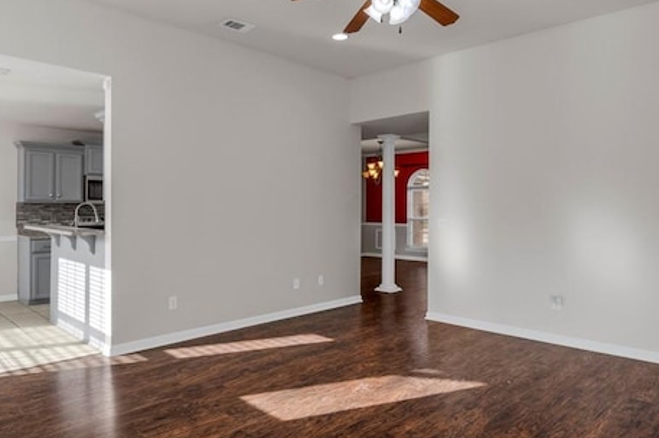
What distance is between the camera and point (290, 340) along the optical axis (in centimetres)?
454

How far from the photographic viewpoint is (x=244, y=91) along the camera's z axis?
493cm

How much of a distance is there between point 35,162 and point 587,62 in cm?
686

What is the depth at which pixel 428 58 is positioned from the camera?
17.4 feet

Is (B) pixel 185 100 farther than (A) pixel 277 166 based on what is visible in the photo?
No

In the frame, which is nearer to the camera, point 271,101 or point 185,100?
point 185,100

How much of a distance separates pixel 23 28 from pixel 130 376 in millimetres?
2773

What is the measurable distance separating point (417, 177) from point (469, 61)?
6.03m

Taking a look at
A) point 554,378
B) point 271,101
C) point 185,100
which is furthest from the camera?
point 271,101

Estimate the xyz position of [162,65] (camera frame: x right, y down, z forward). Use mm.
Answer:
(-1572, -1441, 4257)

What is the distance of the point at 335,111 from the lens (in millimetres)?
6006

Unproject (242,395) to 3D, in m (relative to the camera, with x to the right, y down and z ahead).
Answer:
(-0.60, 1.21, 3.24)

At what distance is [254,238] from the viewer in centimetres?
511

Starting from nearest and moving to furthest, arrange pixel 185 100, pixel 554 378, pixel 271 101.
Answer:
1. pixel 554 378
2. pixel 185 100
3. pixel 271 101

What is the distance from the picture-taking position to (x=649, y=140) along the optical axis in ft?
13.1

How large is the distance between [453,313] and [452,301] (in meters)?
0.13

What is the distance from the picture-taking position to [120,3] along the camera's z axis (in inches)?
149

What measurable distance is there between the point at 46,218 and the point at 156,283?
144 inches

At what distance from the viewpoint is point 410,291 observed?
712 centimetres

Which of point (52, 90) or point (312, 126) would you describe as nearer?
point (52, 90)

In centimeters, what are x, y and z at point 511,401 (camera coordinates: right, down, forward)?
(120, 121, 322)

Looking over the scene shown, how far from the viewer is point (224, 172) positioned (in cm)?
478

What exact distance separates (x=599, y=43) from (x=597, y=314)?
7.95 ft
